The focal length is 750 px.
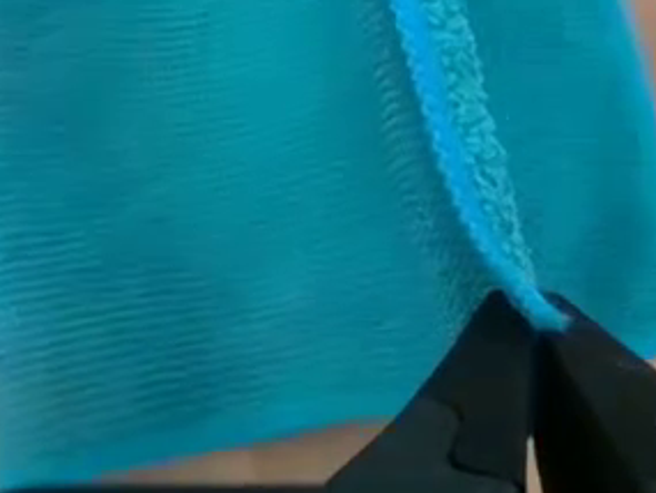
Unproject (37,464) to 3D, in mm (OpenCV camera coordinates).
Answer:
(-51, 39, 147)

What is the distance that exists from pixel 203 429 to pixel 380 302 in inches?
1.60

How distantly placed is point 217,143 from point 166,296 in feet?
0.104

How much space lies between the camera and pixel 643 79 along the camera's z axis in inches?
6.53

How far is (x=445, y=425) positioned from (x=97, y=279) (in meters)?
0.100

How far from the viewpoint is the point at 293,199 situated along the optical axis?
155 mm

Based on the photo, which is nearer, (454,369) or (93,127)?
(454,369)

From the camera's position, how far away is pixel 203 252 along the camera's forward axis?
6.06 inches

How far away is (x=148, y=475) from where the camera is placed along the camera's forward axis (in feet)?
0.490

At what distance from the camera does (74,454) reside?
0.483 ft

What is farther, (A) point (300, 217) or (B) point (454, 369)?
(A) point (300, 217)

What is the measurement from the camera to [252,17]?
0.525 feet

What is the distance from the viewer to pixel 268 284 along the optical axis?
153 millimetres

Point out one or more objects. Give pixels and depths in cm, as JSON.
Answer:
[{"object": "teal towel", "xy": [173, 114], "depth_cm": 15.8}]

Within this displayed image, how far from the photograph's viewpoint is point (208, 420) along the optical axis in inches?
5.86

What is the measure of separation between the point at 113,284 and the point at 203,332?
0.019 metres

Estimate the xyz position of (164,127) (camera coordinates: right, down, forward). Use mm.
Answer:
(-32, -24, 157)

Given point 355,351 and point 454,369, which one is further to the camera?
point 355,351
